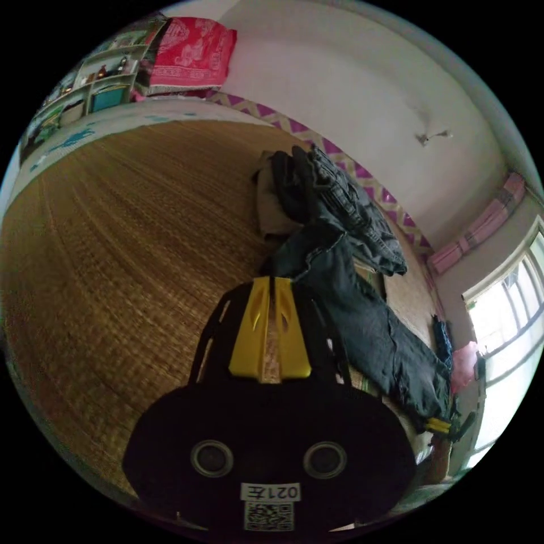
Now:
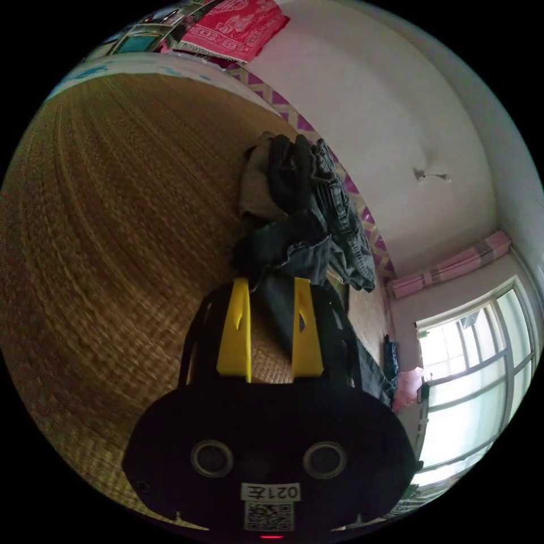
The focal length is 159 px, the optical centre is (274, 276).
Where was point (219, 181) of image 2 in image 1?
[238, 212]
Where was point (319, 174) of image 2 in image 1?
[320, 181]
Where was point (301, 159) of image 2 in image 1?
[301, 171]
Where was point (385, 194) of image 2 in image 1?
[397, 170]
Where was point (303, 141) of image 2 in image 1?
[299, 152]
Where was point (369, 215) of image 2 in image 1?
[389, 195]
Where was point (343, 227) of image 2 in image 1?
[356, 221]
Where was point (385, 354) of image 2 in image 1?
[436, 335]
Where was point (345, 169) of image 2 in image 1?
[351, 157]
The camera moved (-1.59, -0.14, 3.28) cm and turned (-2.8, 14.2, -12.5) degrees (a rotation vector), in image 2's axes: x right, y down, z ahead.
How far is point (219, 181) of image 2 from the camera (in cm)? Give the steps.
Match in image 1: (238, 212)
Lens distortion: too large to triangulate
Estimated depth: about 20.5 cm
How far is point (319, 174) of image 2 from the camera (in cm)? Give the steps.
Match in image 1: (320, 181)
Lens distortion: too large to triangulate
Estimated depth: about 20.7 cm
